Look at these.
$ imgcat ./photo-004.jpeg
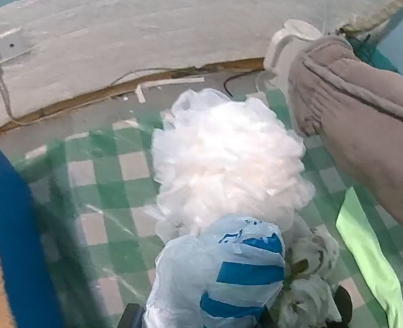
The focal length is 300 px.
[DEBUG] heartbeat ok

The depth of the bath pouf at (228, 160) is 8.8 inches.
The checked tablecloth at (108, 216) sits 11.3 inches from the camera.
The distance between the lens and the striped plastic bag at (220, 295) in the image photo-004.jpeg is 3.6 inches.
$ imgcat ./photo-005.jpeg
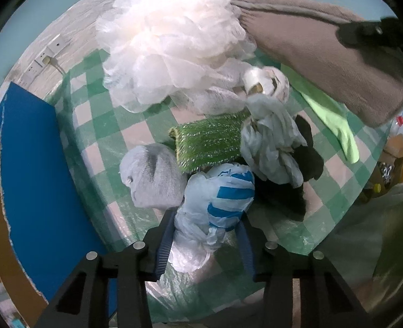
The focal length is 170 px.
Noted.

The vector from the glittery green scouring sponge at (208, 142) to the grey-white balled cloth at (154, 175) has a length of 1.9 inches.
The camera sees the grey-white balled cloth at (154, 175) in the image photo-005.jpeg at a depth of 4.7 inches.
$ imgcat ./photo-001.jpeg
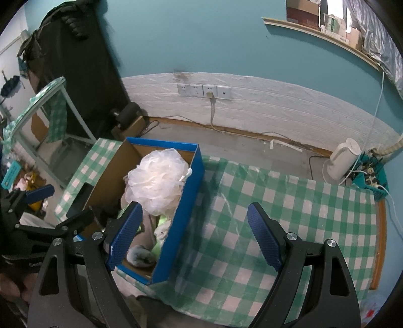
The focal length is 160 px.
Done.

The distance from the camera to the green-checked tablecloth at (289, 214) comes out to 12.8 inches.
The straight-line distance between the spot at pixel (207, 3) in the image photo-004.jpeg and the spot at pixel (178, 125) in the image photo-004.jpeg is 28.0 inches.
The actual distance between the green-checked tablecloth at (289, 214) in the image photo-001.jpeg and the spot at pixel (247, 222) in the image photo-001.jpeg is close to 4.7 inches.
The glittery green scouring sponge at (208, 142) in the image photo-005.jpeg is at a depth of 4.9 inches.
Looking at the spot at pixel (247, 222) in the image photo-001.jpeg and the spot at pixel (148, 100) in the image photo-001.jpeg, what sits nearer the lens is the spot at pixel (247, 222) in the image photo-001.jpeg.
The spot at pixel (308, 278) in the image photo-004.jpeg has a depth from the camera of 8.8 inches.
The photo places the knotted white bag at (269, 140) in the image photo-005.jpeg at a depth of 4.3 inches.
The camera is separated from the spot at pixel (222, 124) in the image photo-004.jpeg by 9.4 inches.
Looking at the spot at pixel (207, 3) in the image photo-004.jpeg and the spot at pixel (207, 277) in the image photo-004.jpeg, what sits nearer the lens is the spot at pixel (207, 277) in the image photo-004.jpeg.
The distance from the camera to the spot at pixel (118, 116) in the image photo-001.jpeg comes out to 40.2 inches.
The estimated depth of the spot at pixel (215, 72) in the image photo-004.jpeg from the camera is 40.8 inches.
